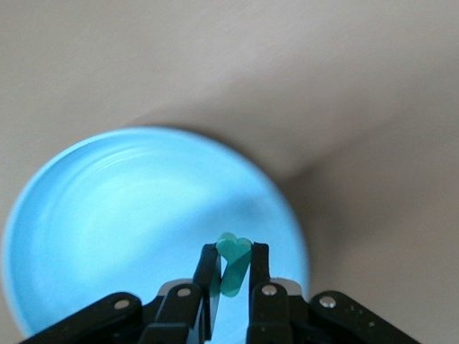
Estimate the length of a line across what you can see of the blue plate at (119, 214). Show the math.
Actual span ≈ 18.4 cm
Opposite edges: (3, 243), (282, 199)
Apparent span = √((282 - 3)² + (243 - 199)²) = 282 px
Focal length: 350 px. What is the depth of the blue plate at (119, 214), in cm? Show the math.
Distance from the camera = focal length · actual span / apparent span = 350 · 18.4 / 282 = 22.8 cm
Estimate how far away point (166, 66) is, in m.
0.227
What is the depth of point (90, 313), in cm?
10.5
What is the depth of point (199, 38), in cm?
22.3
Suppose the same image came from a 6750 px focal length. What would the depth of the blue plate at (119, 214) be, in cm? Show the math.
Distance from the camera = focal length · actual span / apparent span = 6750 · 18.4 / 282 = 440.4 cm
